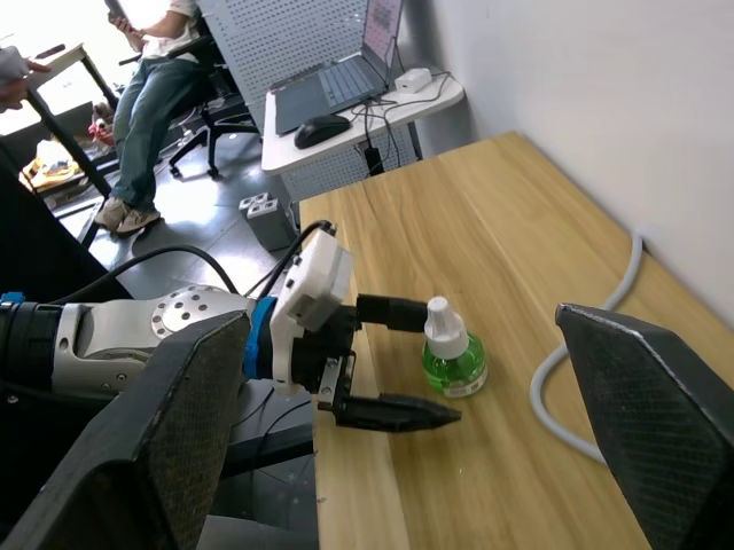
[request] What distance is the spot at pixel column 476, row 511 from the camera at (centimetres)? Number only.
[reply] 25.8
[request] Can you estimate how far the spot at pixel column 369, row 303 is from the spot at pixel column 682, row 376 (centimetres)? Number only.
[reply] 26.9
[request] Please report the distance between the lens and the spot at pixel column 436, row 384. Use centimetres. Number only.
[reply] 31.9
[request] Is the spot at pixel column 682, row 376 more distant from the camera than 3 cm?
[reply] yes
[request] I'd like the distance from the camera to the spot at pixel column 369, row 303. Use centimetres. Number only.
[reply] 33.2
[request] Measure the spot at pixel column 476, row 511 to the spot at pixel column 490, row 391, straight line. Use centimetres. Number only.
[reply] 8.2
